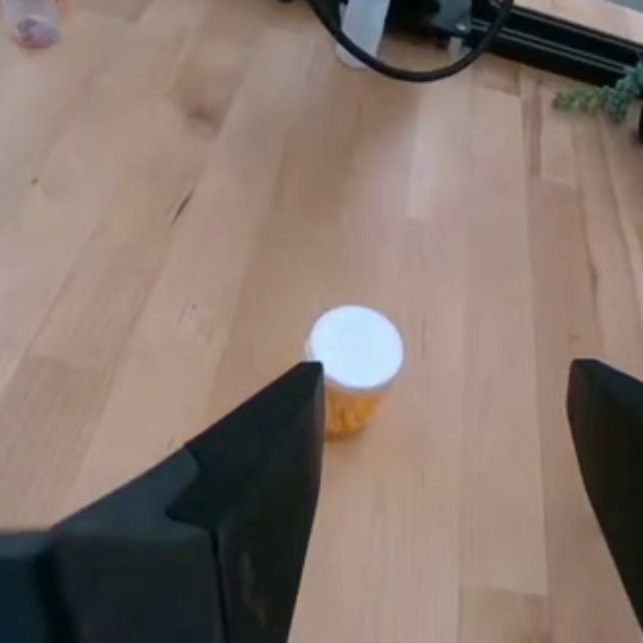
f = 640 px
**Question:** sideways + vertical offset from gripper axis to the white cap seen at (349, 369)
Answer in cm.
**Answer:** left: 3 and down: 9

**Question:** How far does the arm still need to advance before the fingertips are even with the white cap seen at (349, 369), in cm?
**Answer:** 17

